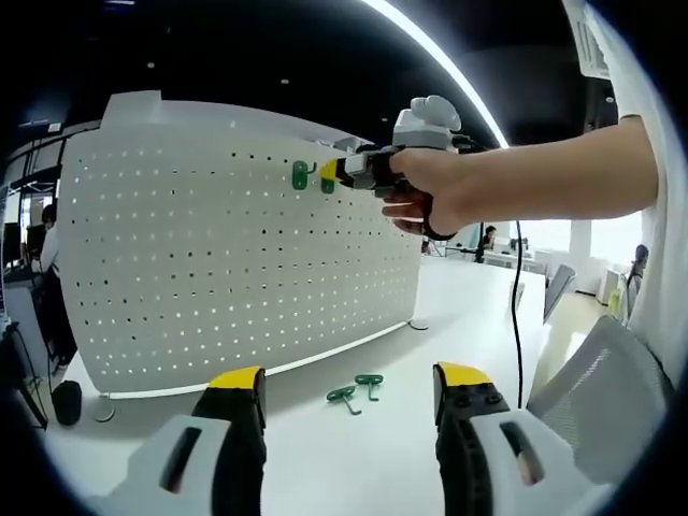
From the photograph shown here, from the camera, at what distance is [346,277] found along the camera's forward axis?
40.8 centimetres

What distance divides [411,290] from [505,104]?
3.419 m

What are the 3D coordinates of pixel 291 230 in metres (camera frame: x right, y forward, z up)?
(-0.081, 0.324, 0.047)

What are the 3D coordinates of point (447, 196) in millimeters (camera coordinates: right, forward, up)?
(84, 172, 56)

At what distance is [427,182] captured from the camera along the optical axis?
189 millimetres

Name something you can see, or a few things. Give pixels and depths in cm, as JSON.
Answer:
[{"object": "white tabletop", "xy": [355, 452], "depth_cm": 19.2}]

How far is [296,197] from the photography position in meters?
0.318

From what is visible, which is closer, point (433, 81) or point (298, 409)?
point (298, 409)

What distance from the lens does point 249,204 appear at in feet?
0.906

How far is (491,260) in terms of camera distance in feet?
10.180

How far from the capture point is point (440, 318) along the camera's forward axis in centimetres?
60.5

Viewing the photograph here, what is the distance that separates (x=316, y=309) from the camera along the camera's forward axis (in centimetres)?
37.5

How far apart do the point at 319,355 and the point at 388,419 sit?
0.610 feet

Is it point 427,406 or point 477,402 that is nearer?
point 477,402

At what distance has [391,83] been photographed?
2120 mm

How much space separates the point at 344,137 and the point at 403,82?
1.398 m

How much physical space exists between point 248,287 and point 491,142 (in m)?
4.734

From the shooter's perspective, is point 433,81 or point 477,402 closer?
point 477,402
